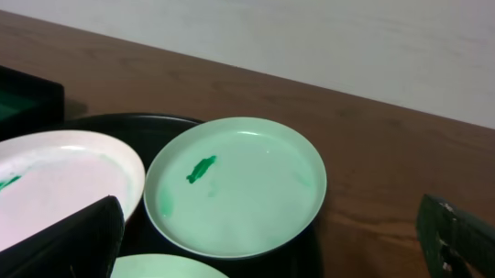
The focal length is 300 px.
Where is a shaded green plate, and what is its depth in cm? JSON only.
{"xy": [235, 184], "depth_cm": 32.7}
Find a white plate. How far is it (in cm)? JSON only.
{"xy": [45, 172], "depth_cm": 31.2}
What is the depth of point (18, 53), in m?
0.553
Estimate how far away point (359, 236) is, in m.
0.307
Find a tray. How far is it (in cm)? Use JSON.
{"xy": [145, 130], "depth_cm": 39.1}
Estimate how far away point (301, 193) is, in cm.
31.5
